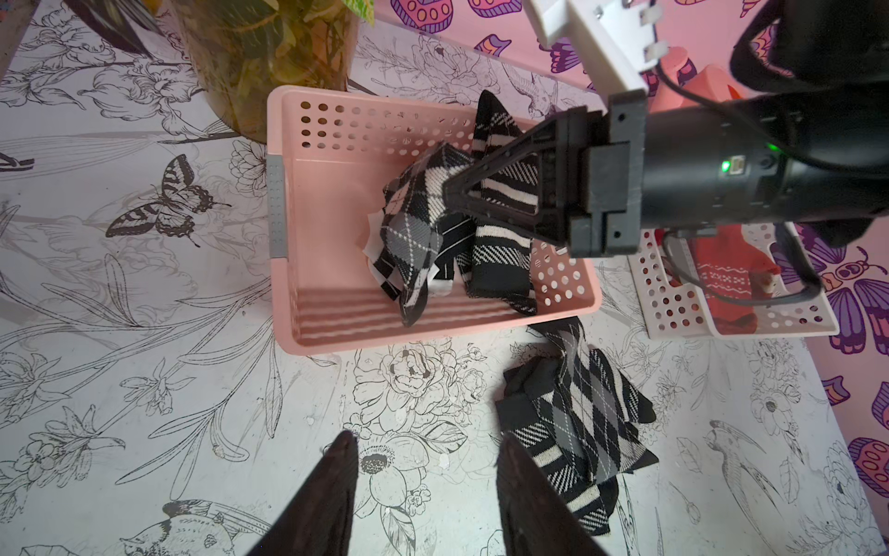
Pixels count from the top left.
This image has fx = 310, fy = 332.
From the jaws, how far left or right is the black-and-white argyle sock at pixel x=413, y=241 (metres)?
Left: 0.011 m
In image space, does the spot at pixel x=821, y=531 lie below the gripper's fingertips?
Yes
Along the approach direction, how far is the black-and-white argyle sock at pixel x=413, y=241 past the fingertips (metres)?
Approx. 0.145 m
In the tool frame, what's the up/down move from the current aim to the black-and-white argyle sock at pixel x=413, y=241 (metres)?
Up: 0.006 m
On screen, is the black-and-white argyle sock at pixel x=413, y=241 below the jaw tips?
No
